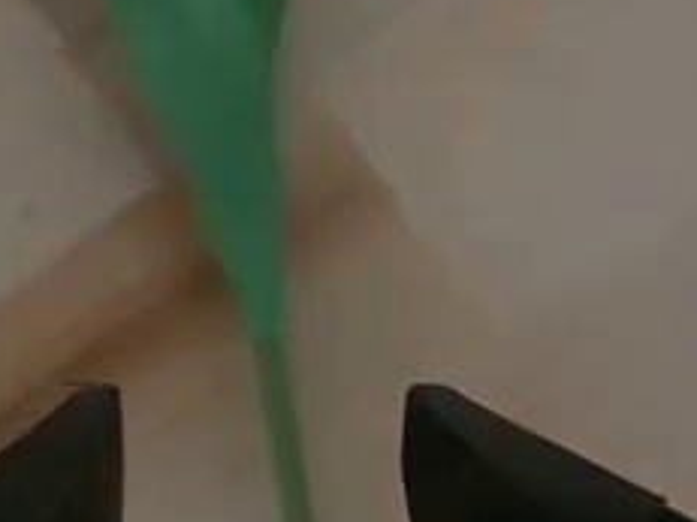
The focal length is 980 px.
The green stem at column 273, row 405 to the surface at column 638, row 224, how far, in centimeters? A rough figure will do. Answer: 6 centimeters.
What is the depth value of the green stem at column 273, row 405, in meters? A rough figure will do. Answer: 0.14 meters.
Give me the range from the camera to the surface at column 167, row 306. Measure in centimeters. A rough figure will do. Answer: 14 centimeters.
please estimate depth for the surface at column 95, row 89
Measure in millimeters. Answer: 138 millimeters.
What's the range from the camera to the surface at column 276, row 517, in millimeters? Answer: 147 millimeters.
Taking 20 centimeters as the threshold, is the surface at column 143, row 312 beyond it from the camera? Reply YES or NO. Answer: NO.
